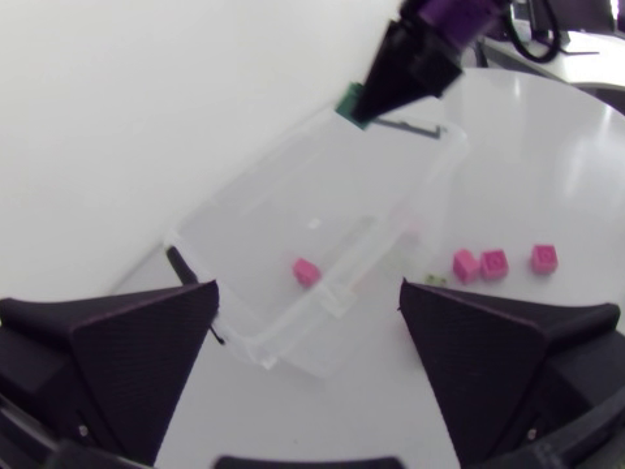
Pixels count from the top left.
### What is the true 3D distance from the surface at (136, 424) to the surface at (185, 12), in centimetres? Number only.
63.0

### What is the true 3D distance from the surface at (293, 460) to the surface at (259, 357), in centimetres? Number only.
18.6

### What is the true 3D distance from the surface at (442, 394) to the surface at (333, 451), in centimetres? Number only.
25.1

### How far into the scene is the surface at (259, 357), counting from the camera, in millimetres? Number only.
171

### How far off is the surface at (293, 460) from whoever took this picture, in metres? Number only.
0.250

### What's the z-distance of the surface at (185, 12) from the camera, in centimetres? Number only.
41.3

